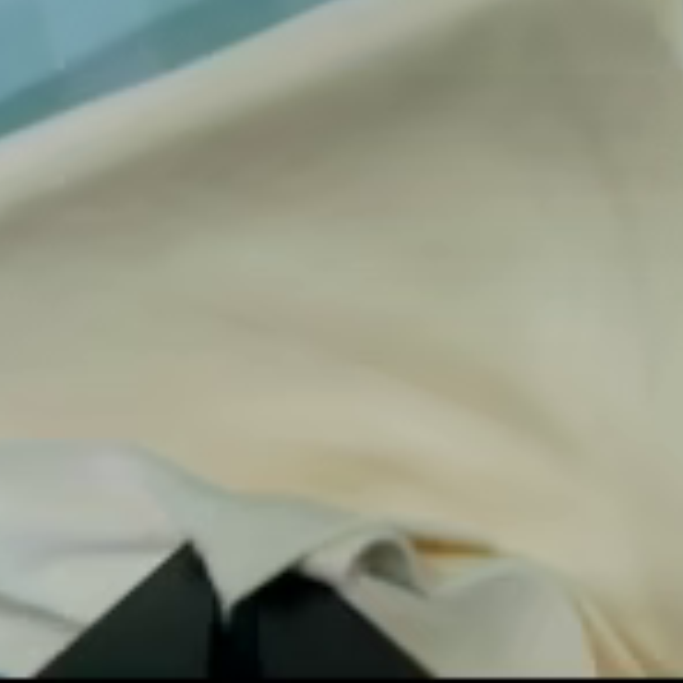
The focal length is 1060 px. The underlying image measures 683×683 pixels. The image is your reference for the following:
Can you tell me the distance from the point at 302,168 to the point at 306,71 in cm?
2.2

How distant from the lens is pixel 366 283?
0.802 feet

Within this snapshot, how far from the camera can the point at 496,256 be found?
0.757 ft

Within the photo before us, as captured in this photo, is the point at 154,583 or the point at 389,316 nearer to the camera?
the point at 154,583

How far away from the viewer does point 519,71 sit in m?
0.21

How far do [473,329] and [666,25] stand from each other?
2.83 inches

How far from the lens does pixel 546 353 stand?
230 mm

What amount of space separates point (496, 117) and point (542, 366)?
53 millimetres

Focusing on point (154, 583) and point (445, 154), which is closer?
point (154, 583)

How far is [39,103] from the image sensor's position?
29.1 cm

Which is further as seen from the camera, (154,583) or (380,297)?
(380,297)

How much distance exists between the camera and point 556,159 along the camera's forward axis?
220 millimetres

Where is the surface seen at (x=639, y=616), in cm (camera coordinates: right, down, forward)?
(6.2, 5.7, 22.9)

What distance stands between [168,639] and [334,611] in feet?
0.08

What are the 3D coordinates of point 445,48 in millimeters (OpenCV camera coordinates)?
(21, -59, 217)

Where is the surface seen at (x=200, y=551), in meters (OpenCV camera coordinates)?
(-0.024, 0.036, 0.177)

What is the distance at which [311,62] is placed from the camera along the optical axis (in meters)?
0.23

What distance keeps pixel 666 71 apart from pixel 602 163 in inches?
0.83

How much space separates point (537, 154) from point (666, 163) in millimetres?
25

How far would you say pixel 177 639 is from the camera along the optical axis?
5.55 inches

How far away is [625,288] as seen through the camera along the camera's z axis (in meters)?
0.22
